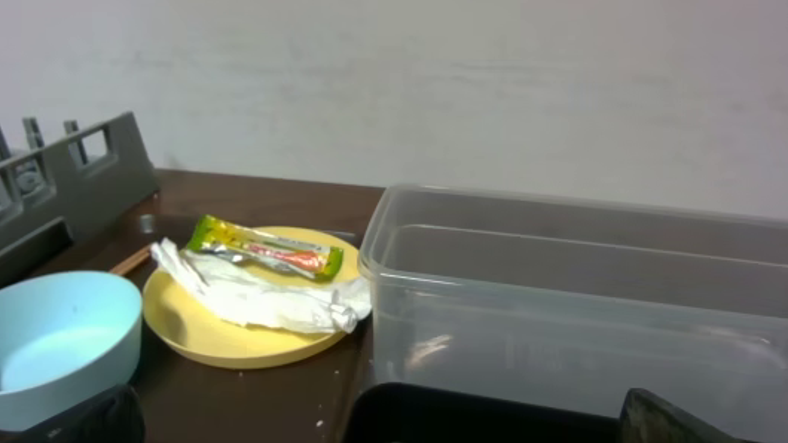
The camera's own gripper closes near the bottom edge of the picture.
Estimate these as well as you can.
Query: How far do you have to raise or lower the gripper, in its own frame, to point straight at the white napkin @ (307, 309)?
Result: down by 10.4 cm
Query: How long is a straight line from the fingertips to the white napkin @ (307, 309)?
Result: around 24.5 cm
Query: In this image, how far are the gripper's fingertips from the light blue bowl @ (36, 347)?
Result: around 34.9 cm
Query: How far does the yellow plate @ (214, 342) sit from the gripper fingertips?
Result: around 29.0 cm
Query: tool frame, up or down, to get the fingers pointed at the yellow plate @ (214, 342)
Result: down
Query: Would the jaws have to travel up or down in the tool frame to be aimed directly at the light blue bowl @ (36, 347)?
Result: down
